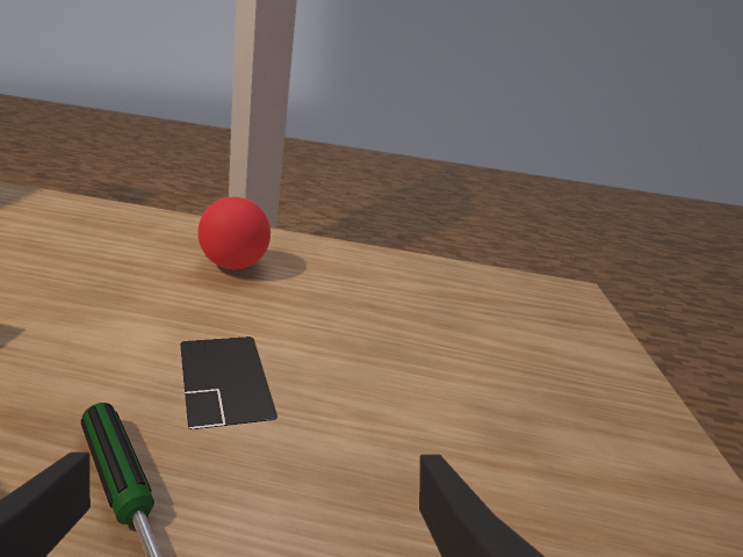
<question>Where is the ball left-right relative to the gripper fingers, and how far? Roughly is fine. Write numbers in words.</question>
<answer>five centimetres to the left</answer>
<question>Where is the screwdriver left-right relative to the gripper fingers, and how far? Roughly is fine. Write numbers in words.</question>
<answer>eight centimetres to the left</answer>
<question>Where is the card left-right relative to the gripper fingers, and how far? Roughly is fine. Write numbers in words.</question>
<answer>four centimetres to the left</answer>
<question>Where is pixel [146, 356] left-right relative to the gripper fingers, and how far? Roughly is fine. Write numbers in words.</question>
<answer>ten centimetres to the left</answer>
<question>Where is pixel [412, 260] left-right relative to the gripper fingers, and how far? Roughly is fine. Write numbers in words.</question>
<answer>thirteen centimetres to the right</answer>
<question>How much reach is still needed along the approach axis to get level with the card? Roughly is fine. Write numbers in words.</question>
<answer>twenty-one centimetres</answer>
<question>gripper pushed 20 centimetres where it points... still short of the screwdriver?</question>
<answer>no</answer>
